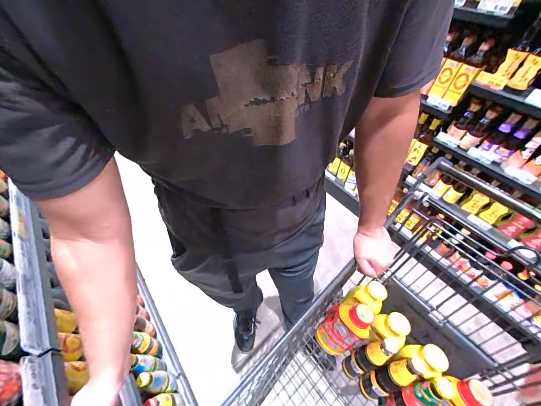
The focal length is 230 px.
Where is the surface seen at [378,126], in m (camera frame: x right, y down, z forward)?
(0.168, -0.119, 0.360)

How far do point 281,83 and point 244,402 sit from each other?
0.745 meters

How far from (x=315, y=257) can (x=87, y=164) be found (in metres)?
0.591

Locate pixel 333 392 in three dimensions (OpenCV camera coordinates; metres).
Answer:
(0.179, 0.534, 0.656)

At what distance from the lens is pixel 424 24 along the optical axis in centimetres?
24.1

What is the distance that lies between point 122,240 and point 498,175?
1303 millimetres

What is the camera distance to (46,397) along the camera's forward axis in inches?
13.02

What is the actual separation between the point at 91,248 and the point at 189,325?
0.972 metres

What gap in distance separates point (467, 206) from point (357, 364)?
950 millimetres

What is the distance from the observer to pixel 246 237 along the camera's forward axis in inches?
16.96

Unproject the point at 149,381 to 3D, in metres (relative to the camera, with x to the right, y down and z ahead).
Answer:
(-0.349, 0.514, 0.671)

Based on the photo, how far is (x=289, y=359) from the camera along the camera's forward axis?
2.241 feet

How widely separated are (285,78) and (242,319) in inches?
43.61

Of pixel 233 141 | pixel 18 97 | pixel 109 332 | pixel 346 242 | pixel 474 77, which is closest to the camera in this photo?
pixel 18 97

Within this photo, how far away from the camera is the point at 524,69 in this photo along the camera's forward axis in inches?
30.03

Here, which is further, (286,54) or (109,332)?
(109,332)

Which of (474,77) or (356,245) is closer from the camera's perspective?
(356,245)

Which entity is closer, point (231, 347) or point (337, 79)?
point (337, 79)

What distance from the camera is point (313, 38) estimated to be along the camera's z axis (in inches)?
8.06

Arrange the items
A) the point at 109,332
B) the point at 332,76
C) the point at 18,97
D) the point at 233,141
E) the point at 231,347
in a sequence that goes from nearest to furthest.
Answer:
1. the point at 18,97
2. the point at 332,76
3. the point at 233,141
4. the point at 109,332
5. the point at 231,347

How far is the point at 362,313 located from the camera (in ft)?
1.921

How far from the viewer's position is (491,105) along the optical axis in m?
0.890

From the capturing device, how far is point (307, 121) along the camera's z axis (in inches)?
10.84
